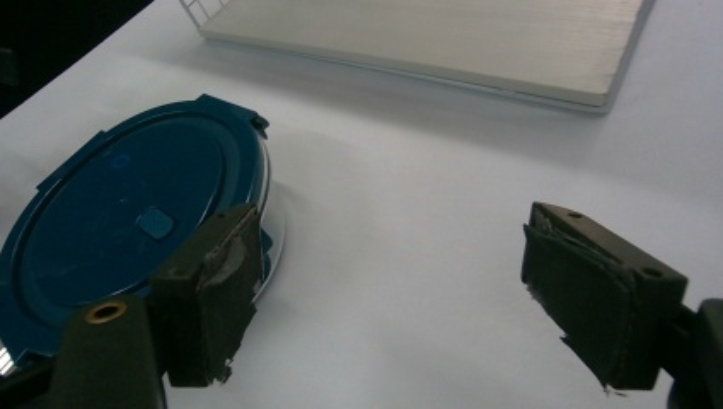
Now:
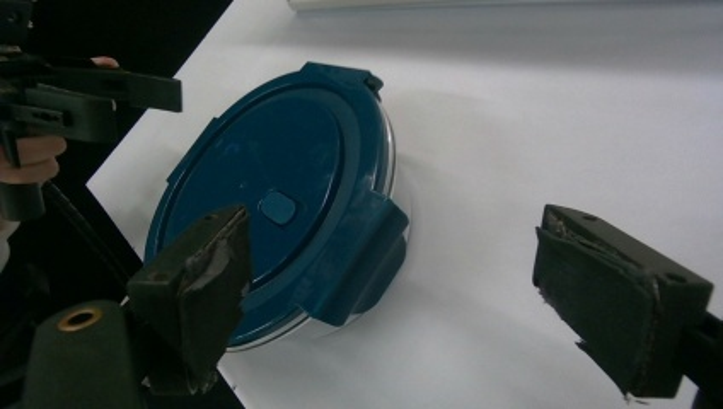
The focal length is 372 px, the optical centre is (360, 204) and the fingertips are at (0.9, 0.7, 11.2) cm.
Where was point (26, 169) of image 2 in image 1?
out of view
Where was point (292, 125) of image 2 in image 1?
[177, 149]
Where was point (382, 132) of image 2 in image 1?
[260, 166]
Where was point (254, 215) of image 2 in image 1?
[133, 229]
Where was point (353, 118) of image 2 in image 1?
[237, 151]
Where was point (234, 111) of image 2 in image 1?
[124, 128]
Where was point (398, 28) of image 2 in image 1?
[295, 72]
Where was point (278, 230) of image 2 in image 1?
[154, 244]
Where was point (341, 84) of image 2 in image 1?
[231, 119]
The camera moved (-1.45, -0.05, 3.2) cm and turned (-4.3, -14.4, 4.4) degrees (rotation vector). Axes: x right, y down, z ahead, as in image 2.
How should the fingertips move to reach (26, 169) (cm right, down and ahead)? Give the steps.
Match in image 1: out of view, so can't triangulate
Depth ≈ 24.4 cm
Right of the camera ≈ -22.2 cm
Down from the camera ≈ -2.3 cm
Offset = (right, down, depth) - fingertips = (-22.2, -2.3, 24.4) - (0.9, 0.7, 11.2) = (-23.1, -3.0, 13.2) cm
Between the fingers? no
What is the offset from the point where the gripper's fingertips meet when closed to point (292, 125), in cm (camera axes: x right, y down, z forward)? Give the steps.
Match in image 1: (177, 149)
Lens distortion: small
Without the rotation = (177, 149) rotated by (4.3, 14.4, -4.4) degrees = (277, 136)
Shift in x = 277 - 292 = -15 px
Pixels from centre = 277 - 360 = -83 px
Depth = (focal length * move right - pixels from centre * move ahead) / shift = (372 * (-1.45) - (-83) * 3.2) / (-15) = (-539.4 - (-265.6)) / (-15) = -273.8 / (-15) = 18.3 cm
Right of the camera = (x - centre x) * depth / focal length = (292 - 360) * 18.3 / 372 = -3.3 cm
Down from the camera = (y - centre y) * depth / focal length = (125 - 204) * 18.3 / 372 = -3.9 cm
Offset = (right, down, depth) - fingertips = (-3.3, -3.9, 18.3) - (0.9, 0.7, 11.2) = (-4.2, -4.6, 7.1) cm
Between the fingers? no
